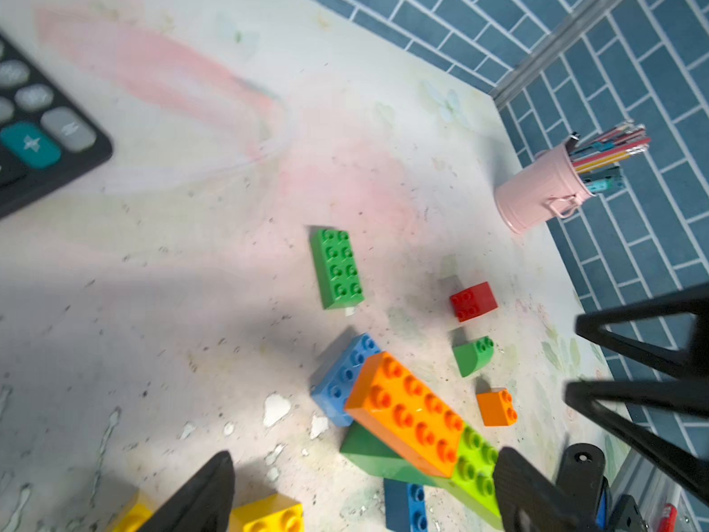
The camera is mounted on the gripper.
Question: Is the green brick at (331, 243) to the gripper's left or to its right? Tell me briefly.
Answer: Looks like left.

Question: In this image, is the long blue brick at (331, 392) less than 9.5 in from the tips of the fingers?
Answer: yes

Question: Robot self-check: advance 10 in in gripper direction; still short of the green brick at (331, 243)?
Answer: no

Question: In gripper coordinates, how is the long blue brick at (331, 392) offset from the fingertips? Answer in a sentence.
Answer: It's 0.9 in to the left, 2.9 in down and 3.7 in forward.

